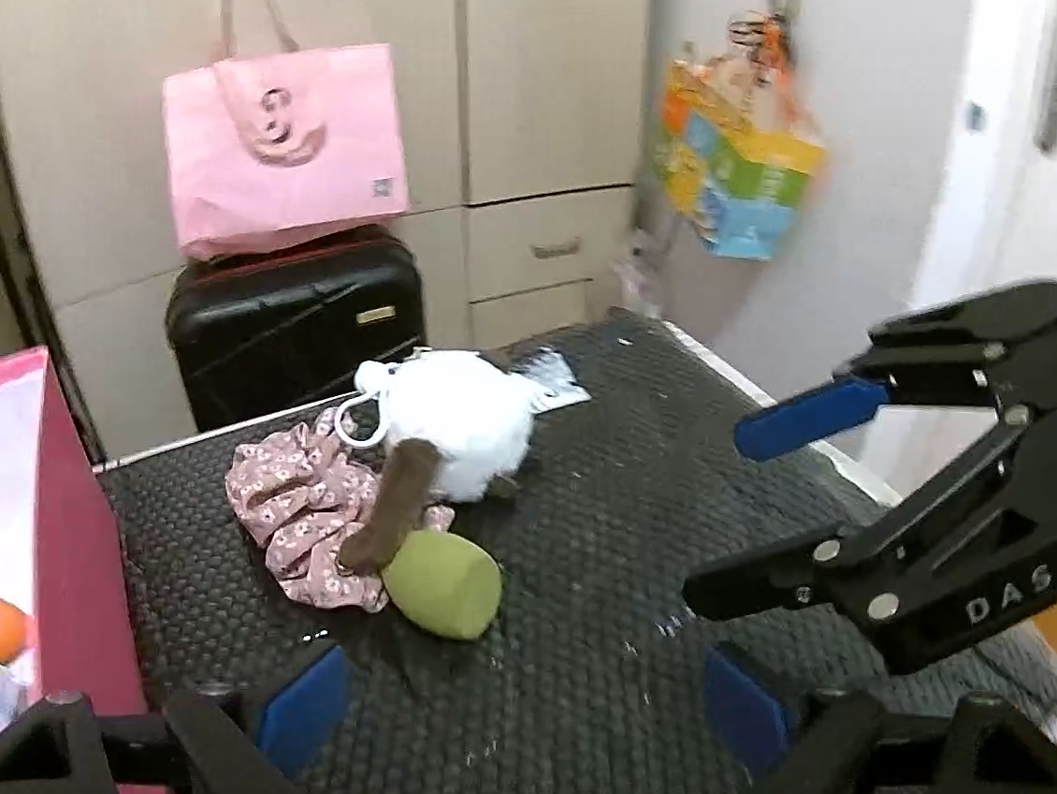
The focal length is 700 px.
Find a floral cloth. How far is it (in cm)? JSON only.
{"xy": [298, 492], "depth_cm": 29.2}
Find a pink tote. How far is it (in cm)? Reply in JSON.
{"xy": [282, 150], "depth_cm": 80.4}
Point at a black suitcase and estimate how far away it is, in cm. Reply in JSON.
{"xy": [272, 331], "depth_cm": 85.4}
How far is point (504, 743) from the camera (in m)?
0.252
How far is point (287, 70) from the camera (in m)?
0.776
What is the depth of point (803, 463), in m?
0.379
